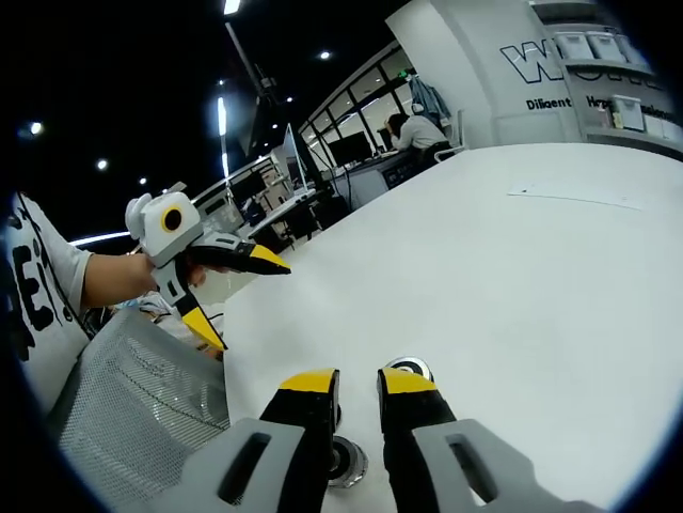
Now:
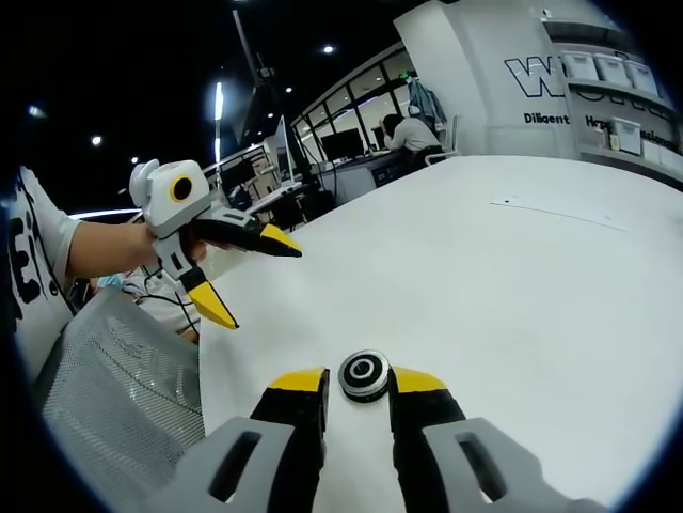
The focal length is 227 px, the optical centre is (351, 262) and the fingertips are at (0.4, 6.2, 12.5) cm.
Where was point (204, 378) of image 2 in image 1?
[229, 393]
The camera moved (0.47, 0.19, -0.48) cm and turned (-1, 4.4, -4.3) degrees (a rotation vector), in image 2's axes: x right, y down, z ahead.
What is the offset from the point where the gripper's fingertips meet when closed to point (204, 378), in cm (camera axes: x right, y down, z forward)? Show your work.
Match in image 1: (229, 393)
Lens distortion: too large to triangulate
Depth ≈ 21.9 cm
Right of the camera ≈ -19.0 cm
Down from the camera ≈ 15.0 cm
From the fingertips = (right, down, depth) - fingertips = (-19.0, 15.0, 21.9) - (0.4, 6.2, 12.5) = (-19.4, 8.8, 9.4) cm
Between the fingers? no
